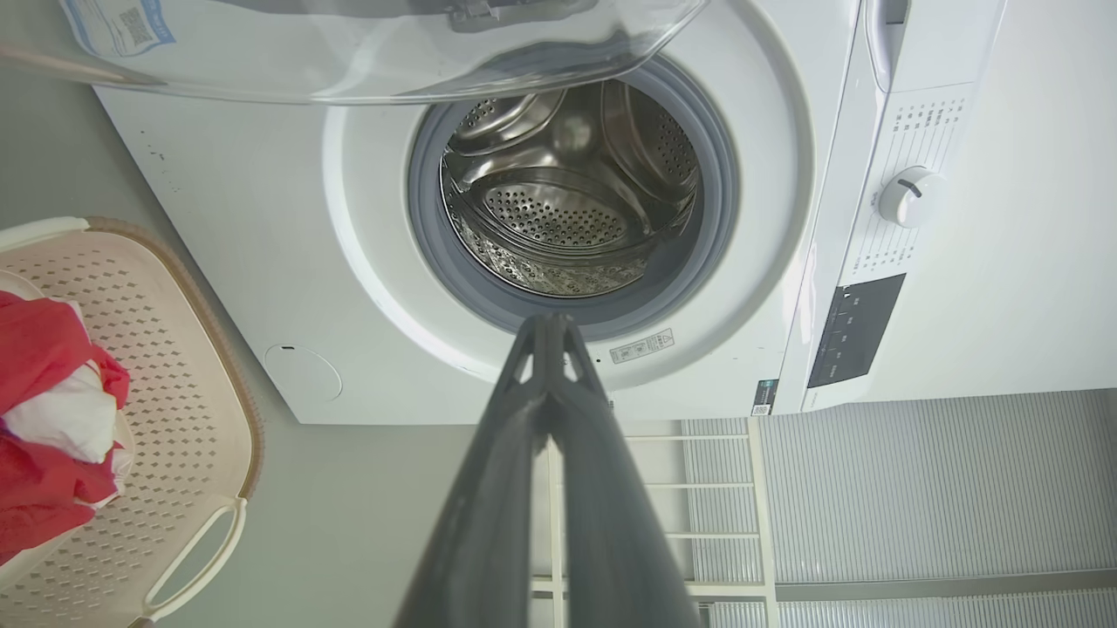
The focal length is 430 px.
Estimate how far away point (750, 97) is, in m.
0.379
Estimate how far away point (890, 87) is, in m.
0.356
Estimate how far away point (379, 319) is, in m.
0.538
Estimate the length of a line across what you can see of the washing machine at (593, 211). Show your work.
Real size ≈ 81.8 cm
Edge pixels: (167, 211), (934, 211)
Apparent size = 934 − 167 = 767 px
